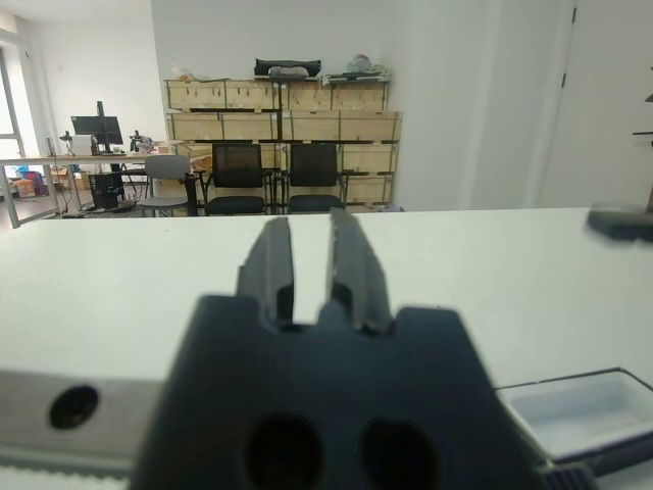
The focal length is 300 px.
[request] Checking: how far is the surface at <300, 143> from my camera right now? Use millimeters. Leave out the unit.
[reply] 2777
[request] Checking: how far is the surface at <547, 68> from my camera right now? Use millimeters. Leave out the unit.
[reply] 2299
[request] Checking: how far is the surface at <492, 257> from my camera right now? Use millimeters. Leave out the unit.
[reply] 435
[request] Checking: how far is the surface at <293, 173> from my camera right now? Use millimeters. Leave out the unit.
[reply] 2795
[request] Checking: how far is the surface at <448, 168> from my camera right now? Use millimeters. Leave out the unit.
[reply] 2668
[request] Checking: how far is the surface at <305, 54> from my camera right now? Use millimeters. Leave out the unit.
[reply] 2987
